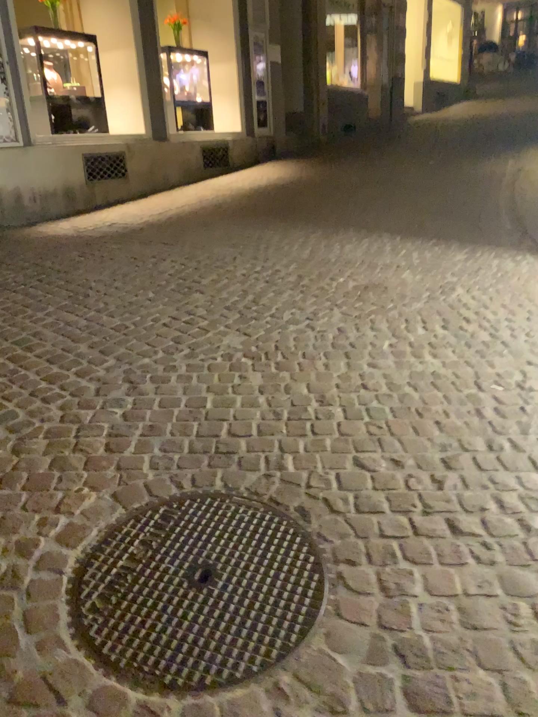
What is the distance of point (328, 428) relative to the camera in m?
2.31

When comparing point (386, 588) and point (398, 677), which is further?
point (386, 588)

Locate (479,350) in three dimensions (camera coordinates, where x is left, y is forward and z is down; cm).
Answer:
(-104, 294, 0)

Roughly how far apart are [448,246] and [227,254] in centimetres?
173

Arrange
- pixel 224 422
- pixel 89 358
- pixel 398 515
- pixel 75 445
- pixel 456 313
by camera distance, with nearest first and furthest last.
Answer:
pixel 398 515
pixel 75 445
pixel 224 422
pixel 89 358
pixel 456 313

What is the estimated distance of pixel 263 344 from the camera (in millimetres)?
2979

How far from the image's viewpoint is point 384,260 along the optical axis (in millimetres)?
4309

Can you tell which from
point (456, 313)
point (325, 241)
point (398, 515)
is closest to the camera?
point (398, 515)

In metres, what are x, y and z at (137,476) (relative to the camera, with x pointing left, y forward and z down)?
(0.45, 2.04, 0.43)

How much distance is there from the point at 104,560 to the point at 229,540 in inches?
14.4

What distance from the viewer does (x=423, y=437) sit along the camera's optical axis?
2256 millimetres

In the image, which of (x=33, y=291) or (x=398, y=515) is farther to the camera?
(x=33, y=291)

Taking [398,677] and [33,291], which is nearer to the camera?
[398,677]

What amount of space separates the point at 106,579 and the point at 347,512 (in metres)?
0.75

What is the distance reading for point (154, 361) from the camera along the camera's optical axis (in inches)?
111

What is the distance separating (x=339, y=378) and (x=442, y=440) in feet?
1.91

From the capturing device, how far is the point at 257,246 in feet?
15.2

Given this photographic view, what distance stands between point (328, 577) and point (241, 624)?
0.93 feet

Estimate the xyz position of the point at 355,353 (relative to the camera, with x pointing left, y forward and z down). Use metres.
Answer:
(-0.43, 2.90, 0.01)

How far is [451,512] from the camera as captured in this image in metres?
1.89

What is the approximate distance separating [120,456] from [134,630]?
0.74m

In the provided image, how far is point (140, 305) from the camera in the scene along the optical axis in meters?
3.49

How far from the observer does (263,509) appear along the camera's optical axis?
1.91m
